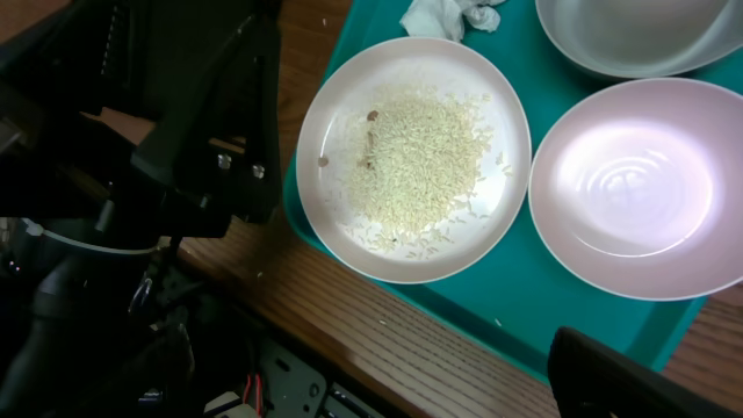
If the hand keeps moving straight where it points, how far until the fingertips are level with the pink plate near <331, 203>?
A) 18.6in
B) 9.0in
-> B)
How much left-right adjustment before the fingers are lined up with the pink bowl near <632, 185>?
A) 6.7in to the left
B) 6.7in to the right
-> B)
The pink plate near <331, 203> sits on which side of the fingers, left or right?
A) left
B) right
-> A)
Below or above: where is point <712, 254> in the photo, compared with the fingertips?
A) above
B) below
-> A)
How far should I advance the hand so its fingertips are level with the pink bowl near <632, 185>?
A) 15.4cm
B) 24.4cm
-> A)
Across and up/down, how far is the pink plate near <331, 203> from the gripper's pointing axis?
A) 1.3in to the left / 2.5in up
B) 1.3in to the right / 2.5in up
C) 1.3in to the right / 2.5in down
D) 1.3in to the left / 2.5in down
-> D)
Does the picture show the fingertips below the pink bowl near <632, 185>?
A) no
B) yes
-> B)
